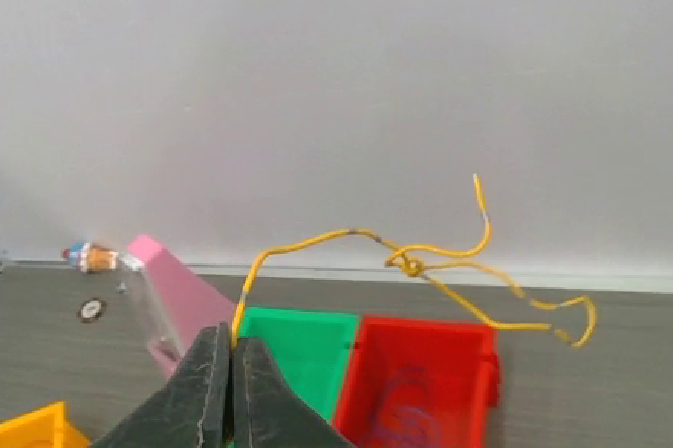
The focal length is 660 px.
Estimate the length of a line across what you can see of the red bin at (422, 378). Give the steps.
Physical size ≈ 12.5 cm
Opposite edges: (344, 380), (497, 393)
Size in the image = √((497 − 344)² + (393 − 380)²) = 154 px
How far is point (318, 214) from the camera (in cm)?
72.8
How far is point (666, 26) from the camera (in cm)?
45.7
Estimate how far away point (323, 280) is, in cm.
76.9
